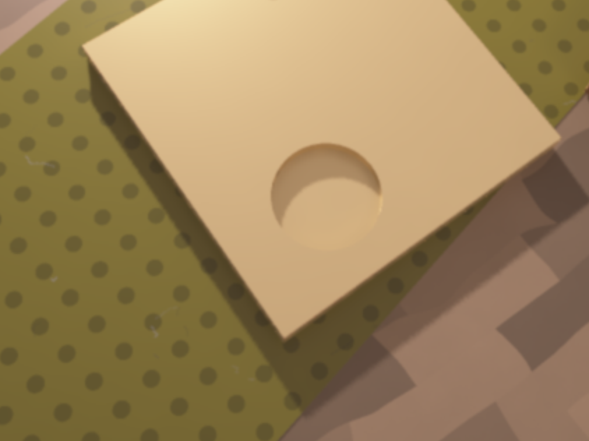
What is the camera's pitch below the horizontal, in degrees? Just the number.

75

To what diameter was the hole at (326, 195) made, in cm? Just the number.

5

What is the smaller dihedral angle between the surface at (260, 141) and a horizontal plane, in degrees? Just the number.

0

